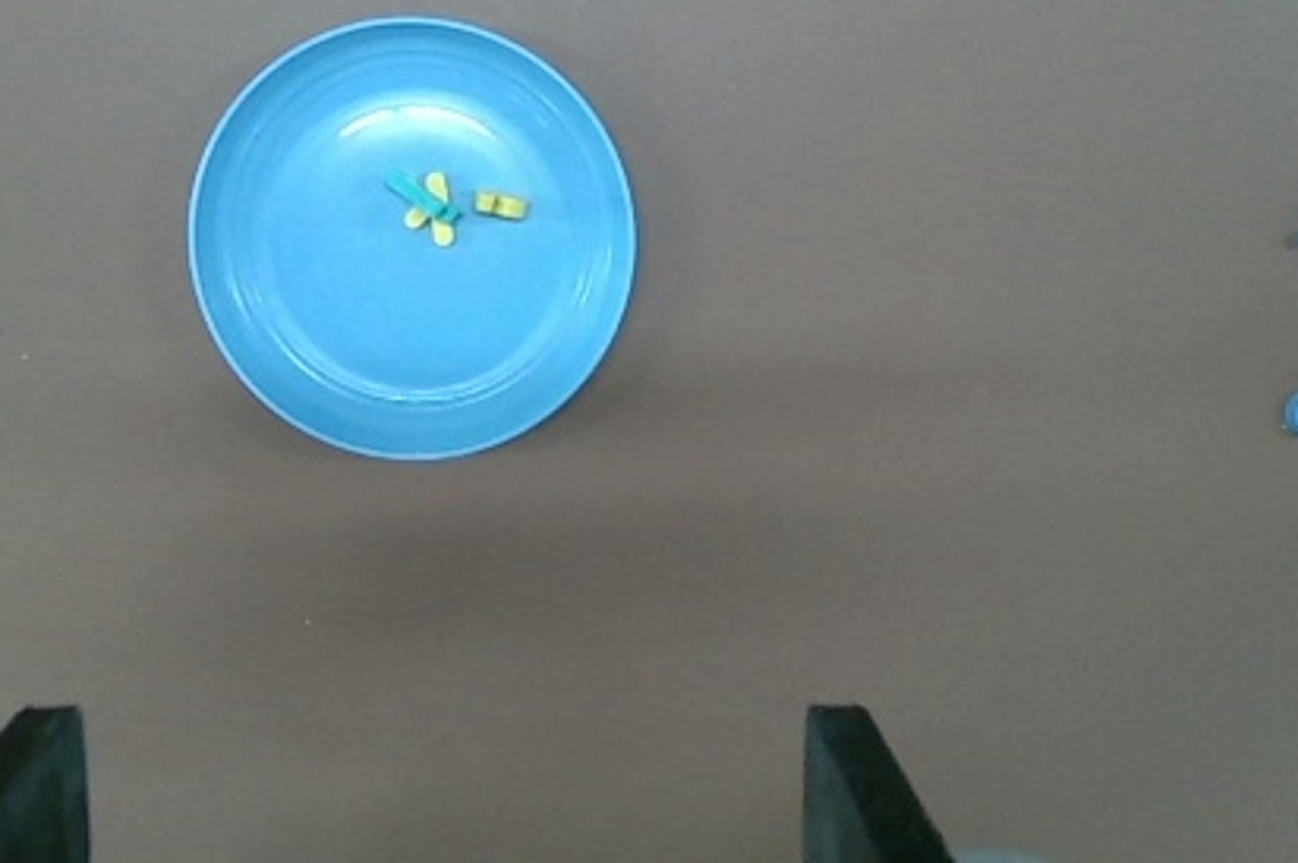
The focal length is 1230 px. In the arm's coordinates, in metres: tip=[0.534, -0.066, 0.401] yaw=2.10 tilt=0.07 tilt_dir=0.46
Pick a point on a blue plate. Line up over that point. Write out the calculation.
Blue plate: at (395, 344)
Going straight down, the gripper lands at: (508, 267)
Error right in the picture: about -0.053 m
Error up in the picture: about -0.035 m
Picture right, in the arm's axes = (cos(yaw), sin(yaw)) = (cos(2.10), sin(2.10)) = (-0.505, 0.863)
Picture up, in the arm's axes = (-sin(yaw), cos(yaw)) = (-0.863, -0.505)
Move = error right * picture right + error up * picture up = -0.053 * (-0.505, 0.863) + (-0.035) * (-0.863, -0.505) = (0.057, -0.028) m
Target = tip + move = (0.534, -0.066) + (0.057, -0.028) = (0.591, -0.094) m
Length of the move = sqrt(0.057^2 + (-0.028)^2) = 0.064 m
Lined up before moving (within 0.02 m)? 0.064 >= 0.02, so no
